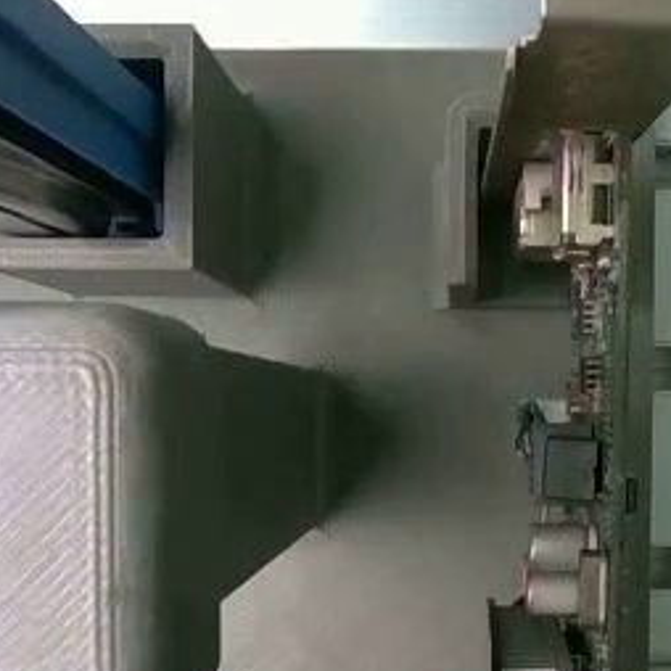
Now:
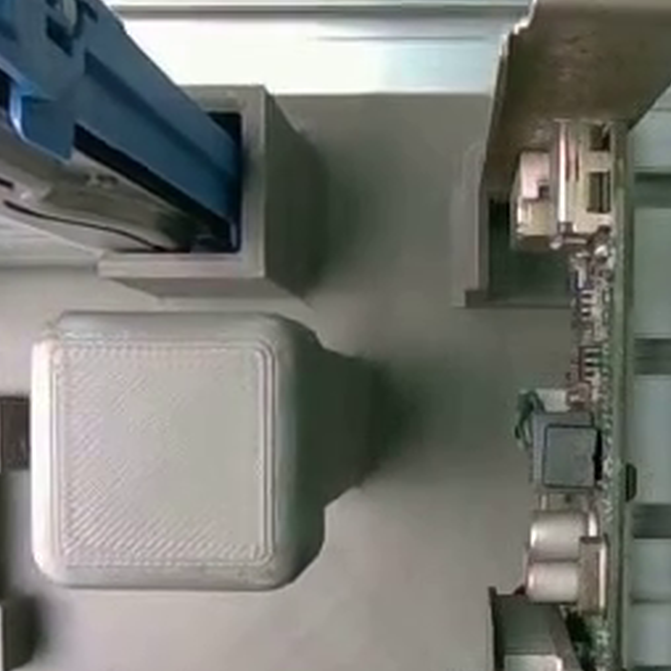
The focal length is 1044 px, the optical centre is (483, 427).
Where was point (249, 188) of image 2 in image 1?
[174, 156]
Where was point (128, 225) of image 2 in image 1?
[10, 200]
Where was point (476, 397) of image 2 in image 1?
[463, 418]
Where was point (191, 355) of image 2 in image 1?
out of view
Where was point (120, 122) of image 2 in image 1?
out of view
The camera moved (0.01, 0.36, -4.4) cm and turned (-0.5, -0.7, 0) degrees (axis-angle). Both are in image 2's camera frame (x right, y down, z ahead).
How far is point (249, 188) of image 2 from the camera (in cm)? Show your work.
In image 1: (174, 156)
Lens distortion: small
With the camera's turn undone = (174, 156) rotated by (0.5, 0.7, 0) degrees = (187, 147)
Parallax in x = 187 − 249 = -62 px
Pixels from centre = 187 − 483 = -296 px
Depth = (focal length × move right − pixels from centre × move ahead) / parallax = (1044 × 0.01 − (-296) × (-4.4)) / (-62) = (10.44 − 1302.4) / (-62) = -1291.96 / (-62) = 20.8 cm
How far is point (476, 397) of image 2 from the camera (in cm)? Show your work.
In image 1: (463, 418)
Lens distortion: small
With the camera's turn undone = (463, 418) rotated by (0.5, 0.7, 0) degrees = (476, 409)
Parallax in y = 409 − 397 = 12 px
Pixels from centre = 409 − 427 = -18 px
Depth = (focal length × move down − pixels from centre × move ahead) / parallax = (1044 × 0.36 − (-18) × (-4.4)) / 12 = (375.84 − 79.2) / 12 = 296.64 / 12 = 24.7 cm
